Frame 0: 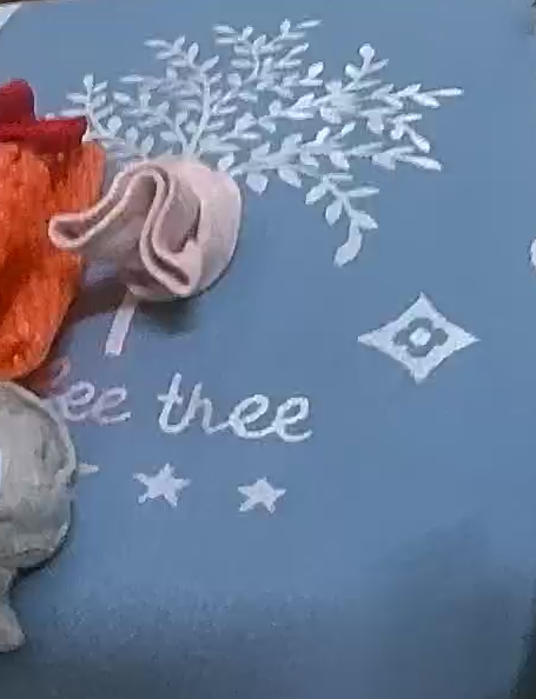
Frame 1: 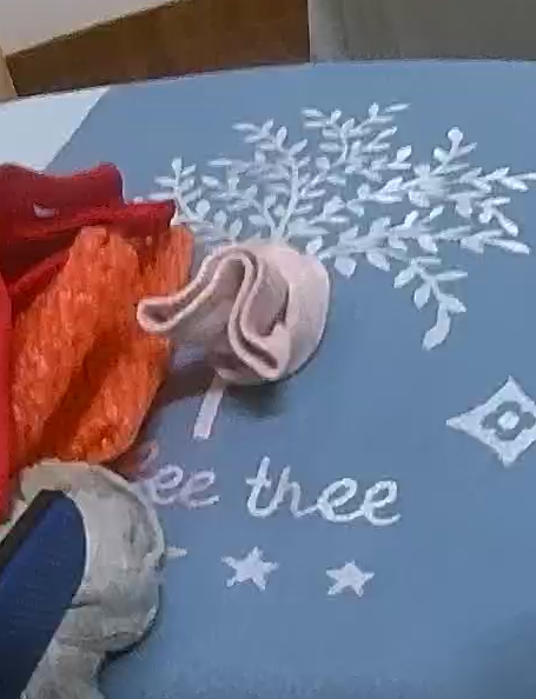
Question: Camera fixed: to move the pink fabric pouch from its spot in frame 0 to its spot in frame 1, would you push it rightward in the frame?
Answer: yes

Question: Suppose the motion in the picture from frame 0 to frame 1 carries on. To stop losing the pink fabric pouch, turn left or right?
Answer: right

